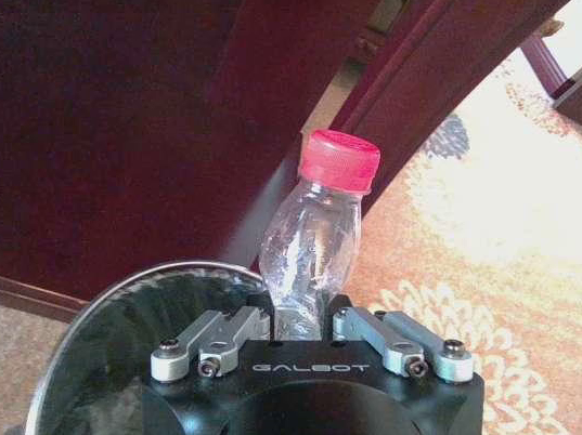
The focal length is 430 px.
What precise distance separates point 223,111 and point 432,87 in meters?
0.502

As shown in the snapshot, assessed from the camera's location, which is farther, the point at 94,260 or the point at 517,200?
the point at 517,200

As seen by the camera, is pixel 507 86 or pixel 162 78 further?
pixel 507 86

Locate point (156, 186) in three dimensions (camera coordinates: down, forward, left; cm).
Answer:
(-4.5, 60.8, 19.5)

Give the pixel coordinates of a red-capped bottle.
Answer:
[317, 232]

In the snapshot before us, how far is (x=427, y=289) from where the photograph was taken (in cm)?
82.5

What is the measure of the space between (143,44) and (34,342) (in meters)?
0.469

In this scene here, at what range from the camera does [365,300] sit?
2.459ft

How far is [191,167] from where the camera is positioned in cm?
65.7

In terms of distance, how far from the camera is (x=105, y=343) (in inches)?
12.20

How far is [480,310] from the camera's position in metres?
0.854

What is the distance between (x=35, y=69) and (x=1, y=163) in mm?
191

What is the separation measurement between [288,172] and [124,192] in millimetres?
283

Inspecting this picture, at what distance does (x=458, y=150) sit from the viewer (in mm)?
1171

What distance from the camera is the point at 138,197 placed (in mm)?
586

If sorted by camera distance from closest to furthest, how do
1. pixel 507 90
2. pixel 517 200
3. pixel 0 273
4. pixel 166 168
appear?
pixel 0 273, pixel 166 168, pixel 517 200, pixel 507 90

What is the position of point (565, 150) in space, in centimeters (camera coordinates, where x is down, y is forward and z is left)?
(-23.3, 149.6, -95.6)

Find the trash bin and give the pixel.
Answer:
(106,367)

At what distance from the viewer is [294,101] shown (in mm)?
738
